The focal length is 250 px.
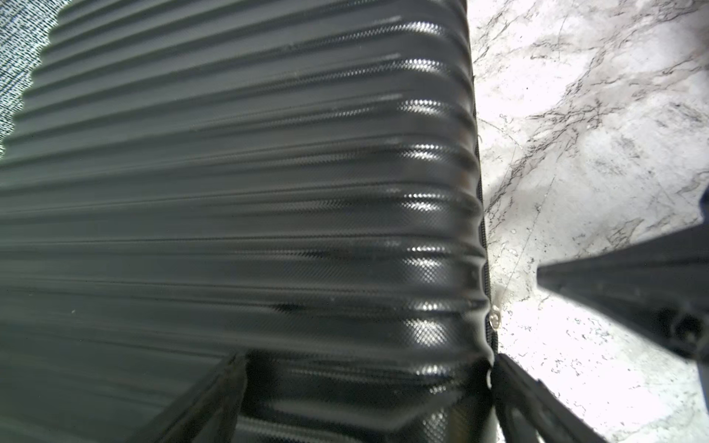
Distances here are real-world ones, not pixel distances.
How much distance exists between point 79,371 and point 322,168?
15.3cm

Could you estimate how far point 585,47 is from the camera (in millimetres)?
287

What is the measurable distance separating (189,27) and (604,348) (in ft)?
1.314

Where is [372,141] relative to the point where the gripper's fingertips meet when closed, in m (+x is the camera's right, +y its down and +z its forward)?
(0.005, -0.081, 0.005)

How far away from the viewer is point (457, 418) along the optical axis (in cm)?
7.8

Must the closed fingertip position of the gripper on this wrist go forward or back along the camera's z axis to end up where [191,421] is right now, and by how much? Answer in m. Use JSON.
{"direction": "back", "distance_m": 0.029}

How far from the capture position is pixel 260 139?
0.378 feet

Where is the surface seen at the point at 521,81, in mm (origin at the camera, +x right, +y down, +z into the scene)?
(194, -160, 297)

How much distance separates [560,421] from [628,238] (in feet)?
0.940

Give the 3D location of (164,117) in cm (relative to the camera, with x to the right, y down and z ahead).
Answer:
(-10.7, -5.4, 13.5)

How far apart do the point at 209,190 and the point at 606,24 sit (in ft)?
1.459

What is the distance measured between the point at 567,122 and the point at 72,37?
18.04 inches

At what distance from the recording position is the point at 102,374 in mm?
118

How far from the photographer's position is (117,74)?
15.7 centimetres

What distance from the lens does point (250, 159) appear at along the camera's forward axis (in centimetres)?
11.5

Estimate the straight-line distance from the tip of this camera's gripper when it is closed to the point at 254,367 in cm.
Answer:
4.1

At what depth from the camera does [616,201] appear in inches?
9.88

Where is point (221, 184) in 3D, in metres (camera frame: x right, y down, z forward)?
(-0.066, -0.017, 0.117)

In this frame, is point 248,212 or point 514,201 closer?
point 248,212

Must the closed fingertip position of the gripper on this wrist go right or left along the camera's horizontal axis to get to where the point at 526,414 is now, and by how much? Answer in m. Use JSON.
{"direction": "right", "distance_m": 0.043}

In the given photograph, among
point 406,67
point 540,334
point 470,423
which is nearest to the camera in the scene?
point 470,423

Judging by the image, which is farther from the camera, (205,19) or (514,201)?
(514,201)

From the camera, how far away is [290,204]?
106 mm

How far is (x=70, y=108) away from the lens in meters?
0.164

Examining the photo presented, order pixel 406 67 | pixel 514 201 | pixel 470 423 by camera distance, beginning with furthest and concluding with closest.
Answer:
pixel 514 201 → pixel 406 67 → pixel 470 423

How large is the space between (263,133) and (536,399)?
0.133 m
